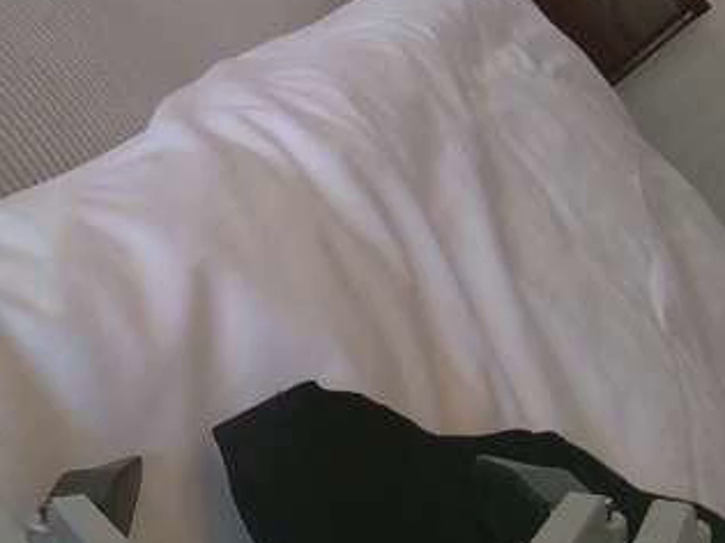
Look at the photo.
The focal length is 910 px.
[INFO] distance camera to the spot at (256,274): 290 mm
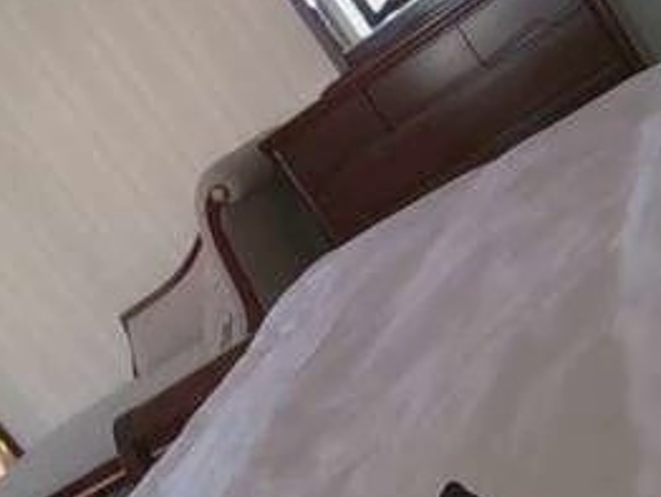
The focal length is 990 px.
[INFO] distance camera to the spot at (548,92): 3037 mm
